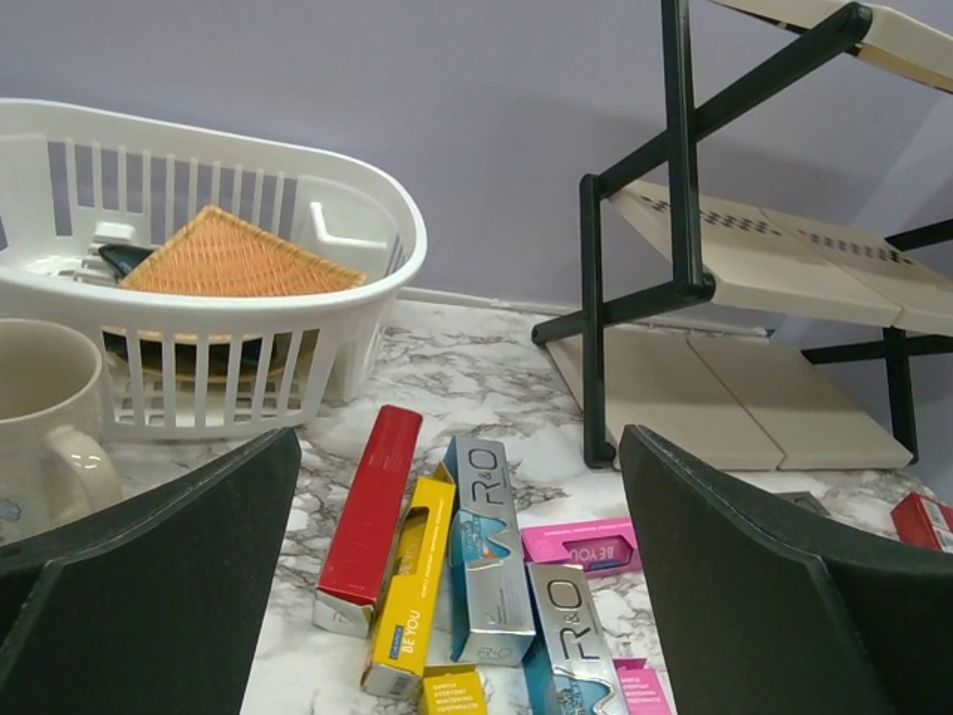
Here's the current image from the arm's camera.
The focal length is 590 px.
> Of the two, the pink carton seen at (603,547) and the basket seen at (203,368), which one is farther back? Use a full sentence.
Comparing how far the pink carton seen at (603,547) and the basket seen at (203,368) are from the camera, the farther is the pink carton.
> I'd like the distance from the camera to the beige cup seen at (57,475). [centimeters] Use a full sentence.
Along the camera's viewing axis, the beige cup seen at (57,475) is 32.6 cm out.
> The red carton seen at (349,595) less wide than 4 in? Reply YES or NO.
YES
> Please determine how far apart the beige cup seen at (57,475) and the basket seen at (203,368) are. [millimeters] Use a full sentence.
The beige cup seen at (57,475) and the basket seen at (203,368) are 119 mm apart.
